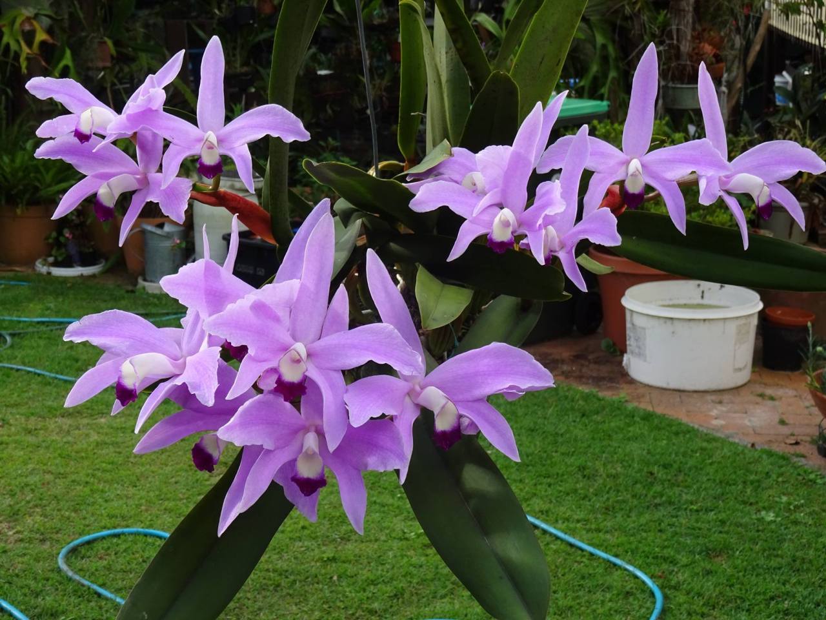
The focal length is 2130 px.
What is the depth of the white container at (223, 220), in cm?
675.6
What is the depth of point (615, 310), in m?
6.143
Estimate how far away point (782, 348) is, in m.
6.001
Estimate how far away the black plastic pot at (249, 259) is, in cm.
642.8
